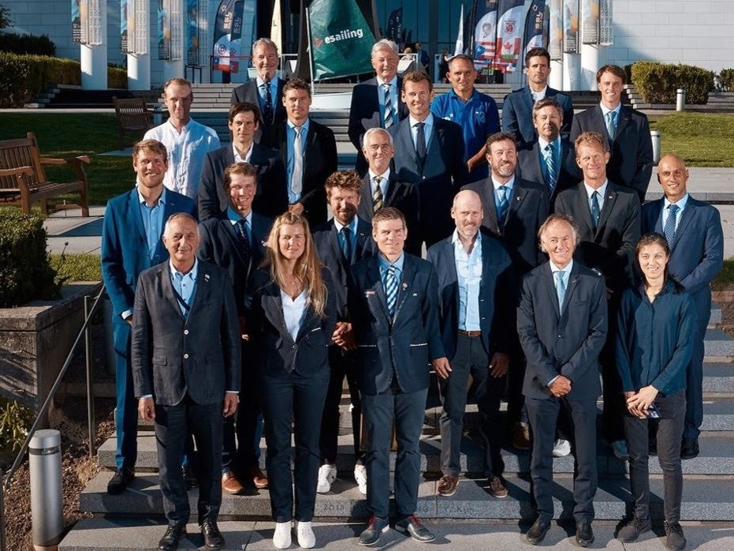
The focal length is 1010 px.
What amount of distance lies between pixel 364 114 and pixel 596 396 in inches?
113

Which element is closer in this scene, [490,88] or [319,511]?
[319,511]

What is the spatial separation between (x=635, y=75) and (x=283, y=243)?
2580cm

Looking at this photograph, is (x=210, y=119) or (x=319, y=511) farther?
(x=210, y=119)

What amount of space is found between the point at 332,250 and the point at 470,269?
0.85 m

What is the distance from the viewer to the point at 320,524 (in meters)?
6.27

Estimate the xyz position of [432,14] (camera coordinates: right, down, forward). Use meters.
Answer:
(3.25, -12.95, 50.19)

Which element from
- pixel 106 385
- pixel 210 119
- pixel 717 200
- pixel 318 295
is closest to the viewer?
pixel 318 295

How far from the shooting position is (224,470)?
6419 mm

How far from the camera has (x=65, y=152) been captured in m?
18.5

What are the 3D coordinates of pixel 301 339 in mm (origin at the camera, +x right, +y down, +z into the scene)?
(-372, 365, 5761)

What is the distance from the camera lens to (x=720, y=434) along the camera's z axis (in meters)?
7.05

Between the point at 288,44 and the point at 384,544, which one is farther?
the point at 288,44

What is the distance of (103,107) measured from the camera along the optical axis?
96.0 ft

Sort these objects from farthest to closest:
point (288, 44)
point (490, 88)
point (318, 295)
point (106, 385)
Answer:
1. point (288, 44)
2. point (490, 88)
3. point (106, 385)
4. point (318, 295)

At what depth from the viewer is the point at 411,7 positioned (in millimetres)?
50149

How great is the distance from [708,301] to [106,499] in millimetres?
4069

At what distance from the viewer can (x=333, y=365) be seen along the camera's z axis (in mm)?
6237

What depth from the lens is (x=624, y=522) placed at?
6046 millimetres

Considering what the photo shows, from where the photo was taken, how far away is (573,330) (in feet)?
19.4

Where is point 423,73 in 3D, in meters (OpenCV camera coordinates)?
(0.39, -1.39, 6.99)

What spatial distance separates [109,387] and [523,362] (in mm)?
3373

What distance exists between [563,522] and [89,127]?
18309 mm
